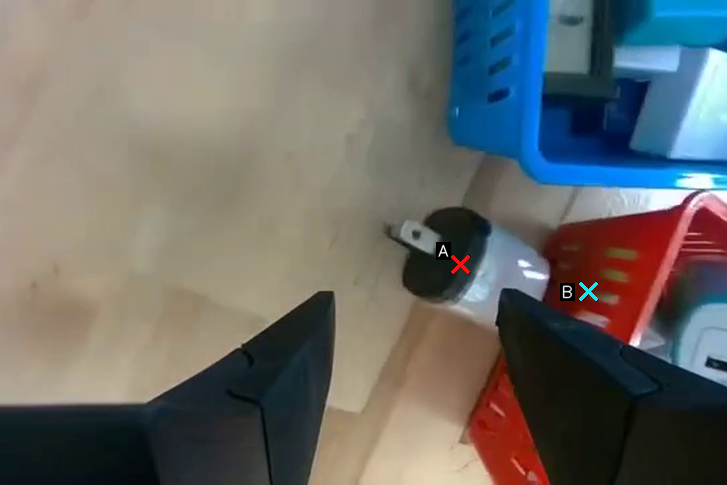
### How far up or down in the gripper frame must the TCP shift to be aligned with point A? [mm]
up 3 mm

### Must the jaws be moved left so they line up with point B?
nope

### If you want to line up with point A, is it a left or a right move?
right

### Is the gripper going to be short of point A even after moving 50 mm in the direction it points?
nope

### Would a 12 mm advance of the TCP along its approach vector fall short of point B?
yep

